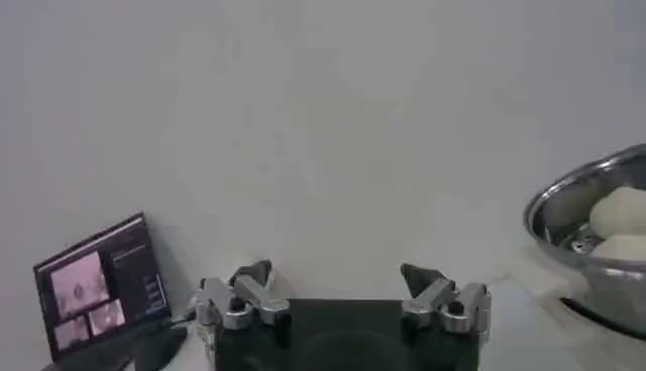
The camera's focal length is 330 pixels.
Query: Order point column 498, row 36 and point column 98, row 325 by distance to the camera: which is closest?
Result: point column 498, row 36
Query: Looking at this photo, is point column 282, row 63 or point column 48, row 271 farther from where the picture was taken?
Result: point column 48, row 271
Query: Estimate how far from the lens point column 37, row 253 is. In centimetres, please. A rough figure will do.
Result: 90 cm
Query: How far away does point column 259, row 45 sit from the point where this was shot in centimetres? A rough figure will do.
Result: 69 cm
Query: Tell me how far into the scene point column 569, row 89 sits, measured from the camera. In centimetres, please. A rough figure will do.
Result: 57 cm
